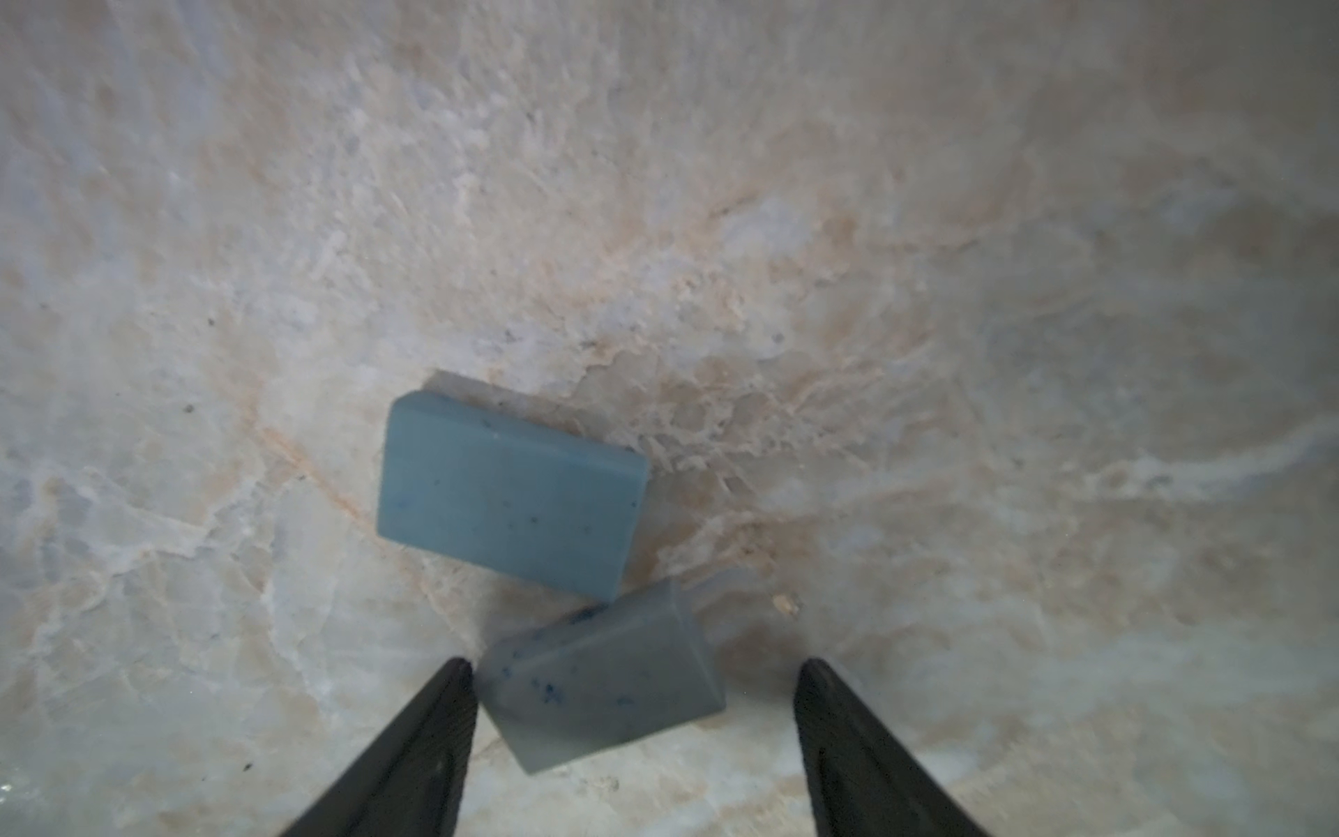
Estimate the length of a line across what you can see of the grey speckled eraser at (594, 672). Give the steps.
True size ≈ 2.6 cm
Edges: (573, 615), (621, 744)
Size in pixels = √((621 - 573)² + (744 - 615)²) = 138 px
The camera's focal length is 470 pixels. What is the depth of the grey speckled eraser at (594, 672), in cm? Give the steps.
Depth = focal length × true size / size in pixels = 470 × 2.6 / 138 = 8.9 cm
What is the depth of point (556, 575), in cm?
8.5
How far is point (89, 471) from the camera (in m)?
0.097
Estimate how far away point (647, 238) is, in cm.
7.7
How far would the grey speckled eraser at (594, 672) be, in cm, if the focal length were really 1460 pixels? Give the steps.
Depth = focal length × true size / size in pixels = 1460 × 2.6 / 138 = 27.5 cm
